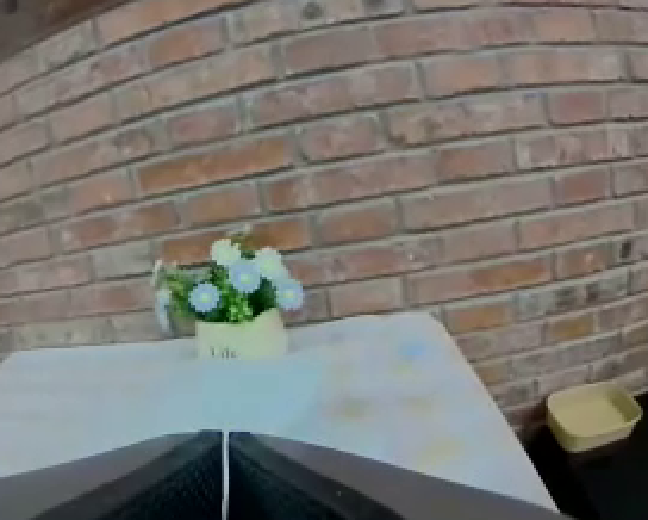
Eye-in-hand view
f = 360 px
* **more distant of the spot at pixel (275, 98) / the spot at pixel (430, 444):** spot at pixel (275, 98)
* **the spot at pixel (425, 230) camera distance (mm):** 531
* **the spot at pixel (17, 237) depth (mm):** 480
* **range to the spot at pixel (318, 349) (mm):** 506
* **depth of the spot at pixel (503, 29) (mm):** 453
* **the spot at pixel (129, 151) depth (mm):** 460
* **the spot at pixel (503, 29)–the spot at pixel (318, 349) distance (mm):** 523
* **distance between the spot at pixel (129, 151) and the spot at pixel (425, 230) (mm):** 449
